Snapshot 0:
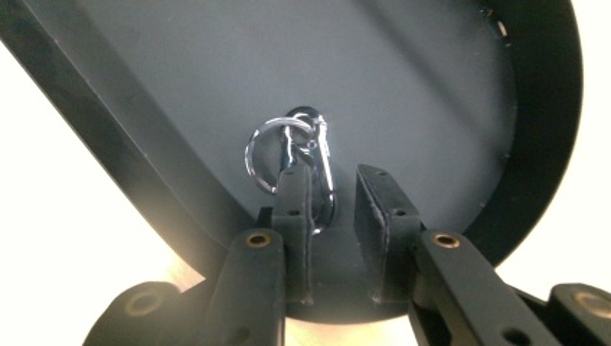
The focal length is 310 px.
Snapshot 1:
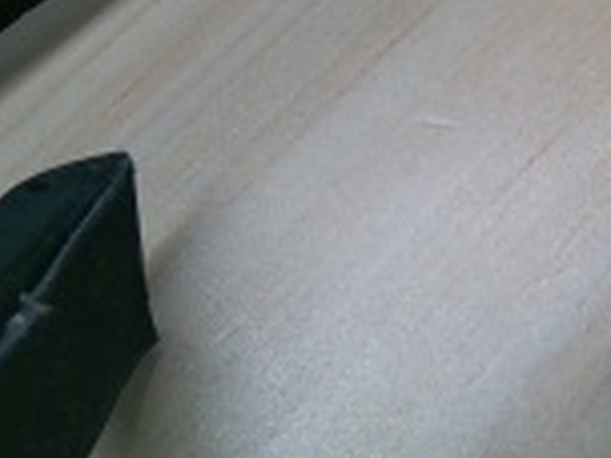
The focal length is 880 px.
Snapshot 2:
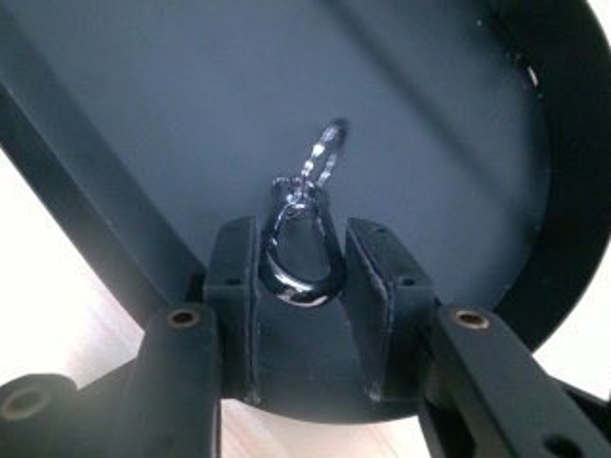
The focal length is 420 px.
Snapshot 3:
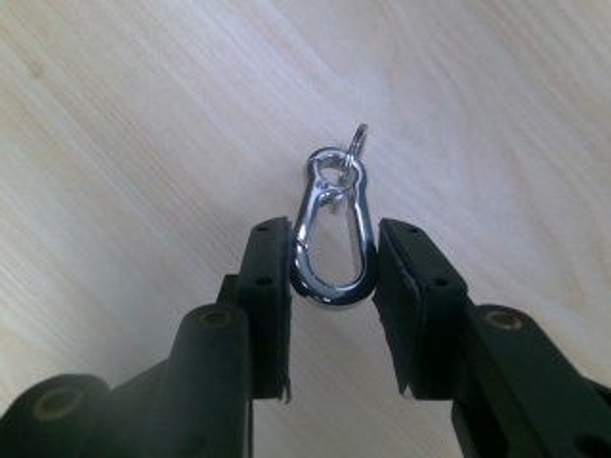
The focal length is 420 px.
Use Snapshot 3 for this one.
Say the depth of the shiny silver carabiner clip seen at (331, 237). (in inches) 6.1 inches.
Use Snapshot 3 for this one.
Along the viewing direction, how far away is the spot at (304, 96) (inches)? 6.0 inches.
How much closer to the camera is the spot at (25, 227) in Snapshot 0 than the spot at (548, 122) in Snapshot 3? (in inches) 1.2 inches.
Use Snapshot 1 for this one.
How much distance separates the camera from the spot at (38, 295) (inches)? 2.9 inches.
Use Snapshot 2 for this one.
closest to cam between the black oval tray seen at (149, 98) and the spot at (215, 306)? The spot at (215, 306).
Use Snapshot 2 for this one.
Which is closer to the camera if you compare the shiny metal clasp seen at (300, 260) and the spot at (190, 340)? The spot at (190, 340).
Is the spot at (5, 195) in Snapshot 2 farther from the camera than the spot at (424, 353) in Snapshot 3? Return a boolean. True
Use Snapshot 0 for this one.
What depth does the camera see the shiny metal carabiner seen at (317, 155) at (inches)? 4.4 inches.
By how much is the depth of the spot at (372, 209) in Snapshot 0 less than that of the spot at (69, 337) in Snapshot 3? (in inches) 2.8 inches.
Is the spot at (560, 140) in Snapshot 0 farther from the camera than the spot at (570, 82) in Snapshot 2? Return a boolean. False
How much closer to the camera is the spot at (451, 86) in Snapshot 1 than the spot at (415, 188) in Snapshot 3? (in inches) 1.5 inches.
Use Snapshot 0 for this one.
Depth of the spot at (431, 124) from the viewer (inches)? 5.1 inches.
